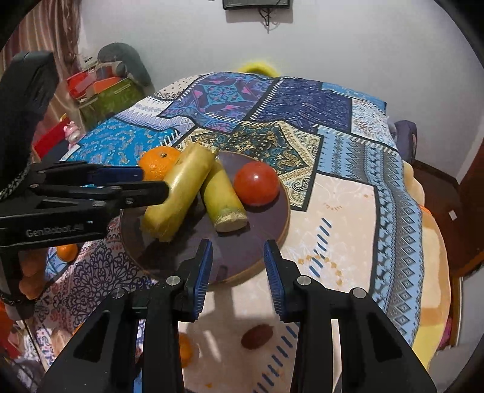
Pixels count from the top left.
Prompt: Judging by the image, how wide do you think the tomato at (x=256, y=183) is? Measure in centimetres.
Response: about 4.6 centimetres

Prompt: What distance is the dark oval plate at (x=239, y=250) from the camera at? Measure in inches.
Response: about 6.7 inches

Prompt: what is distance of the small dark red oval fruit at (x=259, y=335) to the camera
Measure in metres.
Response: about 0.120 metres

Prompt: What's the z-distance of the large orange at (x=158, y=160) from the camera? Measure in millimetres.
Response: about 196 millimetres

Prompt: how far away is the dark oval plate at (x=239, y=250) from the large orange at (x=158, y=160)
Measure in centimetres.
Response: about 13.2 centimetres

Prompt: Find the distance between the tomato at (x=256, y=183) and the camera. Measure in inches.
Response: about 7.3 inches

